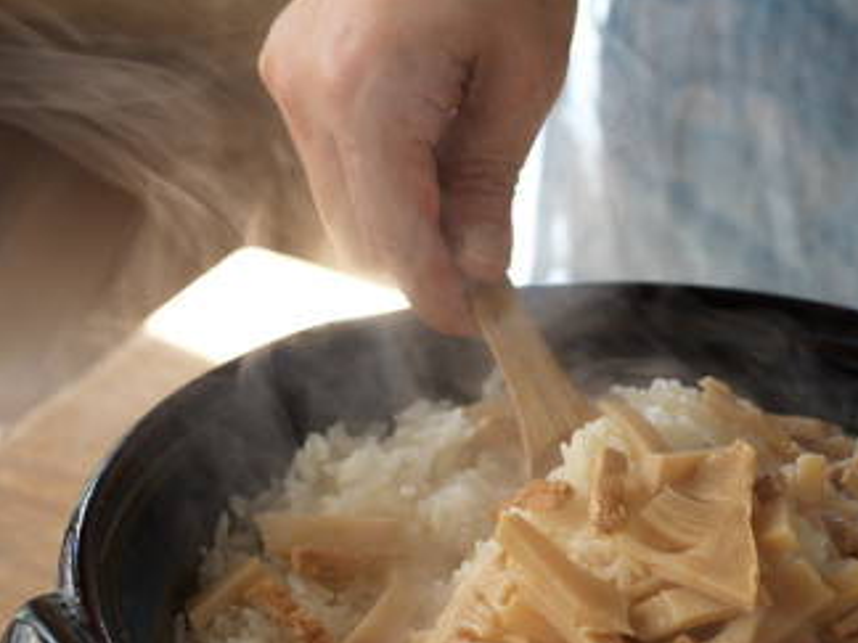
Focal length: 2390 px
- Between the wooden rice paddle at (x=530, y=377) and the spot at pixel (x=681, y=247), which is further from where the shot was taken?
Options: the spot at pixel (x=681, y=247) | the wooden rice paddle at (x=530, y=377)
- the spot at pixel (x=681, y=247)
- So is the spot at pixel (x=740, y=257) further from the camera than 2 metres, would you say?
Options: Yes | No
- No
